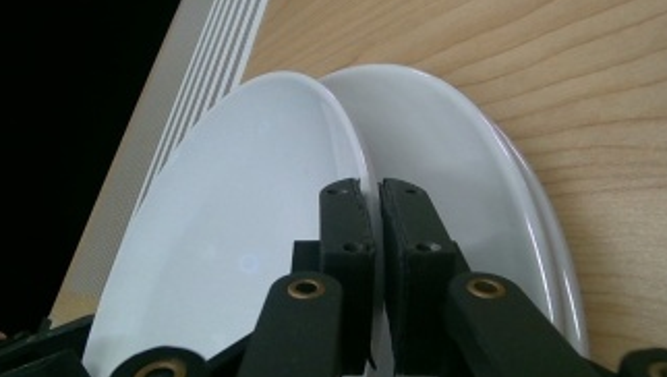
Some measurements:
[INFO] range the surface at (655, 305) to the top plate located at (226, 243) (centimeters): 16.2
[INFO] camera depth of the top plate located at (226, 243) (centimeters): 20.6
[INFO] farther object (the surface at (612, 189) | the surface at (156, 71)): surface at (156, 71)
